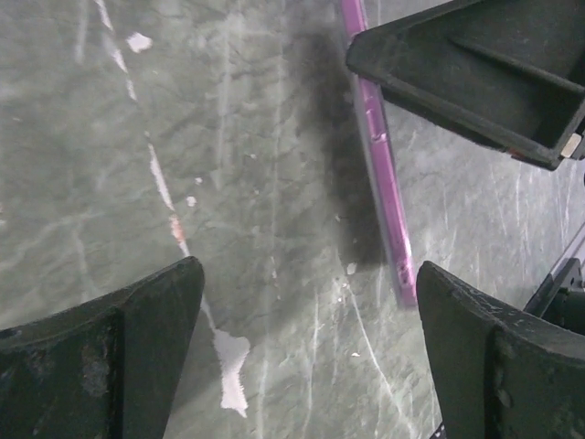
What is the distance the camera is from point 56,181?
0.129m

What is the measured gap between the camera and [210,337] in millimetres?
158

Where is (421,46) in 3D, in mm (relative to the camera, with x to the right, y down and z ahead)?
(47, -62, 139)

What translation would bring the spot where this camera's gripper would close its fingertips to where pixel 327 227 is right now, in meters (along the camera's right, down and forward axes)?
(0.013, -0.014, 0.053)

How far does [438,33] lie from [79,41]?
0.122 m

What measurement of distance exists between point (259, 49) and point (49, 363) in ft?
0.502

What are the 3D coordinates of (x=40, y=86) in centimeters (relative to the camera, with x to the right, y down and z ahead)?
(-7.8, -4.1, 12.8)

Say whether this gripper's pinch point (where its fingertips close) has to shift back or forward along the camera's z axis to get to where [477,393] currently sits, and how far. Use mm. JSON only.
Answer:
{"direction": "back", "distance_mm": 63}

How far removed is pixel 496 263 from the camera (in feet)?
1.083

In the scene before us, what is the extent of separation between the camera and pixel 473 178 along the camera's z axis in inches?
12.23

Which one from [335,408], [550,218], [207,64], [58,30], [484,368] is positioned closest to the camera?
[484,368]

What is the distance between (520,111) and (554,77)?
14 mm

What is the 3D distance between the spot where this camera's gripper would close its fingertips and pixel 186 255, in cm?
4.6

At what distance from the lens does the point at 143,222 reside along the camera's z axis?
145 mm

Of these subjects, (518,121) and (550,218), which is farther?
(550,218)

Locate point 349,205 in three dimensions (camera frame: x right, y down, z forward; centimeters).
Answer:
(3.2, -0.8, 21.4)

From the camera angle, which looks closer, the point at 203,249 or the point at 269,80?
the point at 203,249

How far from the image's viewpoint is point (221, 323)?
16.1 centimetres

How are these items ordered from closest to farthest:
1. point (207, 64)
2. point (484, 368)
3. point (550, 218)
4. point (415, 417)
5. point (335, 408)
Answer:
point (484, 368), point (207, 64), point (335, 408), point (415, 417), point (550, 218)

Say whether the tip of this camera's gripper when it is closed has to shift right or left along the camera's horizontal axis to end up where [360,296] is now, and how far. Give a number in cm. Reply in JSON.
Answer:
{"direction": "right", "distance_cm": 3.2}

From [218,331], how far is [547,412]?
12.4 centimetres

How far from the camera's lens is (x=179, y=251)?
0.499 ft

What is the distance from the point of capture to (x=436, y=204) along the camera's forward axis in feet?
0.894

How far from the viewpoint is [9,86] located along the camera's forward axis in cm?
12.3

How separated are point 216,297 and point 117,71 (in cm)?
9.0

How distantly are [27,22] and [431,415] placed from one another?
287mm

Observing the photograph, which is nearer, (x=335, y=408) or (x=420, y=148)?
(x=335, y=408)
